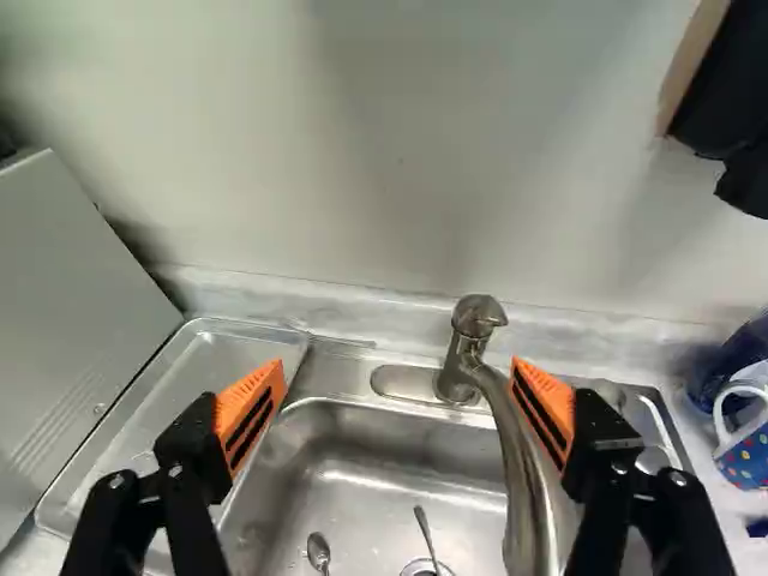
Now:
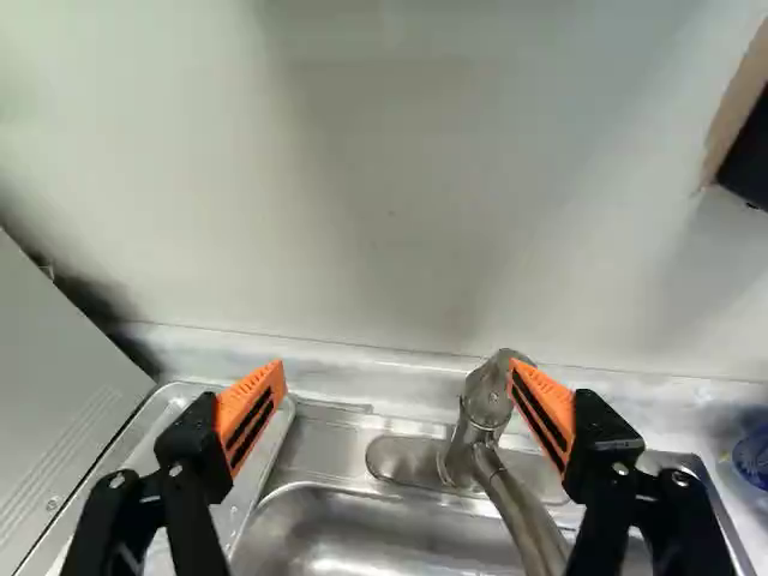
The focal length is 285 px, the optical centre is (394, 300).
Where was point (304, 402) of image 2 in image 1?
[315, 338]
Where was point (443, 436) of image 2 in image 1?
[437, 366]
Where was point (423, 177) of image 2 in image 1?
[428, 126]
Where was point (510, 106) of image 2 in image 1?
[500, 65]
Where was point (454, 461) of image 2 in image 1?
[446, 376]
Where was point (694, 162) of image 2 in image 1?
[648, 117]
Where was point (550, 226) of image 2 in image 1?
[532, 172]
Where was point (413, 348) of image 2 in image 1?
[414, 290]
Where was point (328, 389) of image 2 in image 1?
[338, 327]
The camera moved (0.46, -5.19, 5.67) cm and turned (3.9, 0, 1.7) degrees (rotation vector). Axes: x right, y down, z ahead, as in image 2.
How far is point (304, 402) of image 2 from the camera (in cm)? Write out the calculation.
In image 1: (315, 338)
Lens distortion: small
With the camera's turn undone = (315, 338) rotated by (-3.9, 0, -1.7) degrees = (316, 360)
Disparity in y = 360 - 402 = -42 px
Pixels from centre = 360 - 300 = 60 px
Depth = (focal length · move down - pixels from centre · move ahead) / disparity = (285 · (-5.19) - 60 · 5.67) / (-42) = (-1479.15 - 340.2) / (-42) = -1819.35 / (-42) = 43.3 cm
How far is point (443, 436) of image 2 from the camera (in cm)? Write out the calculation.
In image 1: (437, 366)
Lens distortion: small
With the camera's turn undone = (437, 366) rotated by (-3.9, 0, -1.7) degrees = (440, 385)
Disparity in y = 385 - 436 = -51 px
Pixels from centre = 385 - 300 = 85 px
Depth = (focal length · move down - pixels from centre · move ahead) / disparity = (285 · (-5.19) - 85 · 5.67) / (-51) = (-1479.15 - 481.95) / (-51) = -1961.1 / (-51) = 38.5 cm
